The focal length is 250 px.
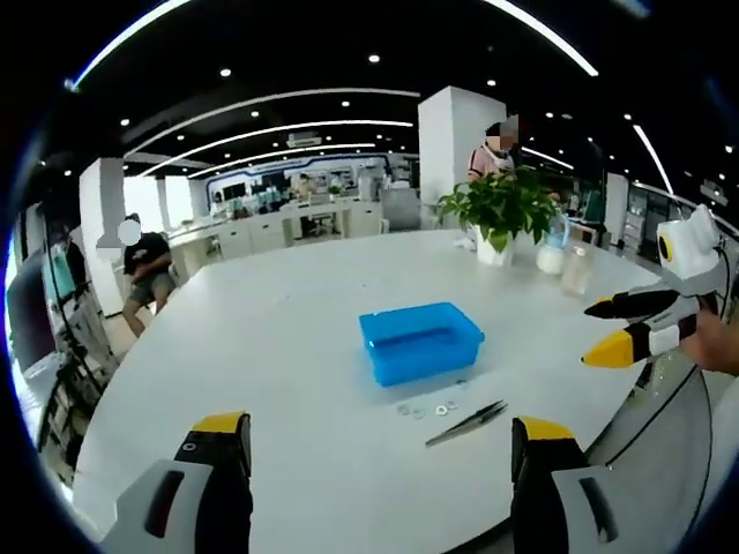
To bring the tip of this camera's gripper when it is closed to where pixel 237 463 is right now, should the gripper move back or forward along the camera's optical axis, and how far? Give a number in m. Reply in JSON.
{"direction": "back", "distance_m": 0.057}

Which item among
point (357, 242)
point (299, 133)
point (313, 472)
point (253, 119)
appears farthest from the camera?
point (299, 133)

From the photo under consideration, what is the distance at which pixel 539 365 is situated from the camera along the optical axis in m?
0.334

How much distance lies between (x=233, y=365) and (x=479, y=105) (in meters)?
2.850

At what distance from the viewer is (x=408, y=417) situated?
0.286m

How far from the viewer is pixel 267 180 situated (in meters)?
4.408

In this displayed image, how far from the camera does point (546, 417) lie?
0.247m

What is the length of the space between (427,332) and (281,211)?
8.099 ft

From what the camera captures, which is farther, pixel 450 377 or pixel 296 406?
pixel 450 377

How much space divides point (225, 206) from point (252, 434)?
4.740 m

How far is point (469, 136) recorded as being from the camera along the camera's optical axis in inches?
78.17

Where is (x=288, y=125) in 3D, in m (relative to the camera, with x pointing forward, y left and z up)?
(3.539, 1.816, 3.319)

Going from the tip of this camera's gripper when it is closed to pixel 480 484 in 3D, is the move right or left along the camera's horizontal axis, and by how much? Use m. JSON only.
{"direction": "right", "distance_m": 0.102}

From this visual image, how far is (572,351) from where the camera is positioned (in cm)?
34.7

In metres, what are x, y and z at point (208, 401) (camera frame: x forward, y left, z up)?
(0.298, 0.286, -0.168)

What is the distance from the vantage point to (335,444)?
25.4 centimetres

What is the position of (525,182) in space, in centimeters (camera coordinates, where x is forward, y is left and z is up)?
(56.5, -41.7, 33.8)

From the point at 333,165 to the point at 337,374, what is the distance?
5350 millimetres

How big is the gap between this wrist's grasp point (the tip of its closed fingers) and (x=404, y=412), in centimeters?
20.1

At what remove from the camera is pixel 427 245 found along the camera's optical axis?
0.890 meters

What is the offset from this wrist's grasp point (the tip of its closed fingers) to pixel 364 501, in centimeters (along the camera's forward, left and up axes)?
(7.3, 2.3, -15.3)

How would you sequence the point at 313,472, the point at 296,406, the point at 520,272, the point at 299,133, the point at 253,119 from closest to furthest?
1. the point at 313,472
2. the point at 296,406
3. the point at 520,272
4. the point at 253,119
5. the point at 299,133

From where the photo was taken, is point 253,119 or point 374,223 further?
point 253,119

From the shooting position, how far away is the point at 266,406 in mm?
301

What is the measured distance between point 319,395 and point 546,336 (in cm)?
42.1

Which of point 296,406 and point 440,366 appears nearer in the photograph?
point 296,406

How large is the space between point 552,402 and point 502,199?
523mm
